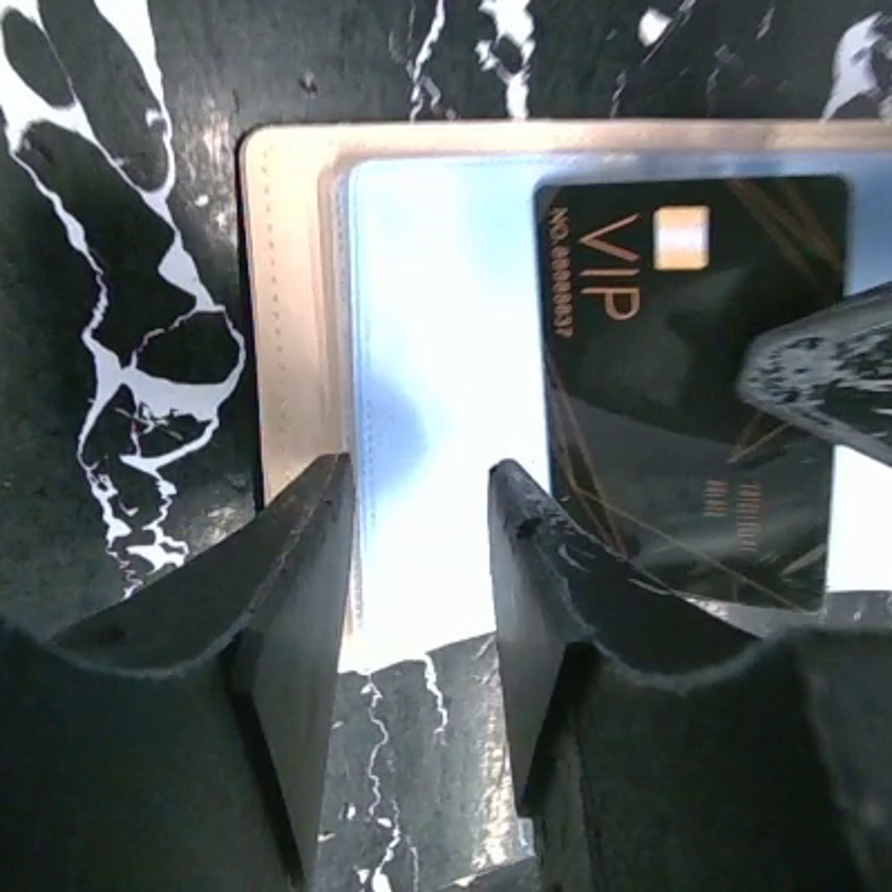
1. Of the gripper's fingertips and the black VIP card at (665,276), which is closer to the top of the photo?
the black VIP card at (665,276)
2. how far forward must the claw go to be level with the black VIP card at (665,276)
0.038 m
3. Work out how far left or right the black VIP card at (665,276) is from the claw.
0.047 m right
